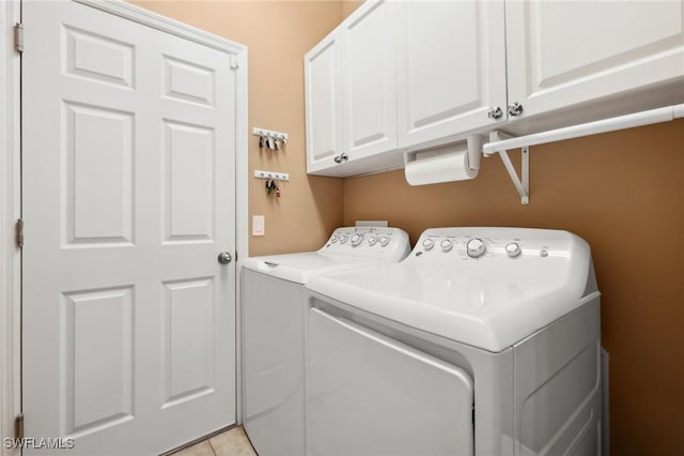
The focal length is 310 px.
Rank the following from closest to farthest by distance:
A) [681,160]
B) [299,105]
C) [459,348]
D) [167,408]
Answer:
[459,348], [681,160], [167,408], [299,105]

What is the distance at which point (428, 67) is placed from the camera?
1.26 m

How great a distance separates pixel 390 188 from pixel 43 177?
1.68 meters

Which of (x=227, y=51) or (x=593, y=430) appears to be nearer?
(x=593, y=430)

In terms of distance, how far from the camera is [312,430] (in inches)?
42.4

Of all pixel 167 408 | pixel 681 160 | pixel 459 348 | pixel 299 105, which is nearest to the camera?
pixel 459 348

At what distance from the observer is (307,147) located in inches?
80.4

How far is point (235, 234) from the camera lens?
5.81 feet

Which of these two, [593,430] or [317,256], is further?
[317,256]

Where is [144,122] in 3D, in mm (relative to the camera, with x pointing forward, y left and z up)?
(1487, 960, 513)

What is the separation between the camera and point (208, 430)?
1663 mm

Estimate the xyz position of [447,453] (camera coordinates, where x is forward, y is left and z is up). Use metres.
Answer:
(0.63, -0.22, -0.46)

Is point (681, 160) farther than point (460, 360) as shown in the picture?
Yes

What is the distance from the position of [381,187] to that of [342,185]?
1.30 ft

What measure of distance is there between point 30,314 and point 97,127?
83 centimetres

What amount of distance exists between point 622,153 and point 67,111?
2.20 meters

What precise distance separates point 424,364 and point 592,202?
97cm

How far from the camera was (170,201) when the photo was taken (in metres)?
1.56

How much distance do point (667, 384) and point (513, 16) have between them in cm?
131

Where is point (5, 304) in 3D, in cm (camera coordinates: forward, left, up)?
(119, 131, -30)

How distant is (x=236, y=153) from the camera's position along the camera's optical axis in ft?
5.81

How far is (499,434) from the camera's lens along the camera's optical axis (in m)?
0.57

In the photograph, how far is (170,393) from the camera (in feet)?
5.12
